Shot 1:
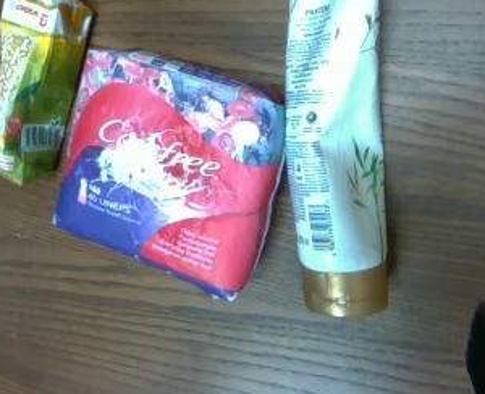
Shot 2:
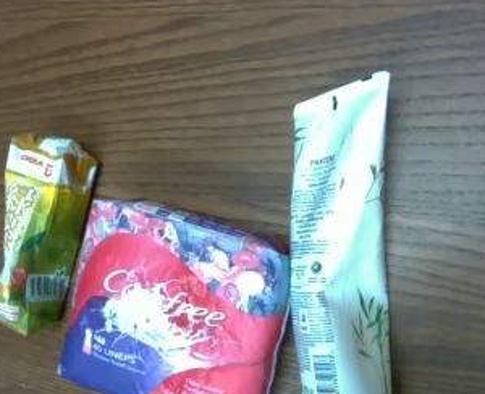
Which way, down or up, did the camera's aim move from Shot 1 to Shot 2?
up
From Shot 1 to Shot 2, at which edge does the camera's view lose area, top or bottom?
bottom
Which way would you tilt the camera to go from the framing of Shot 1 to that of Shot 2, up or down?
up
